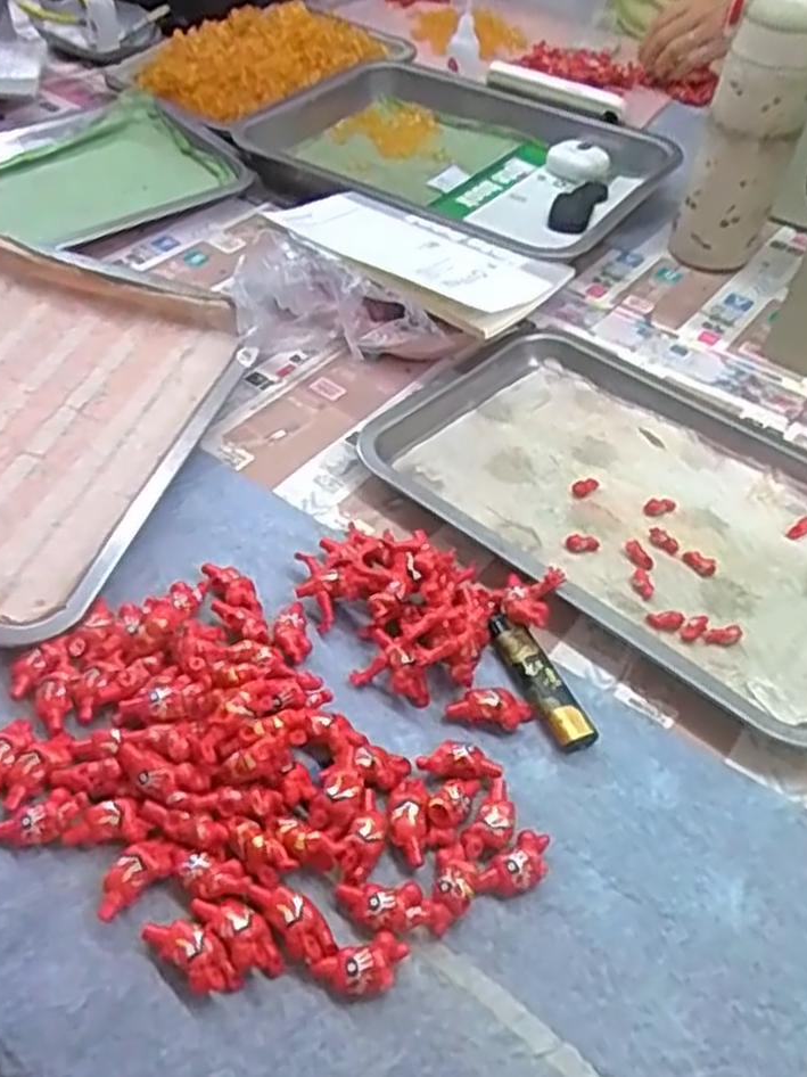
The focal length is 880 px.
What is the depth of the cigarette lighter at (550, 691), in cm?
44.3
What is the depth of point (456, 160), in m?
0.80
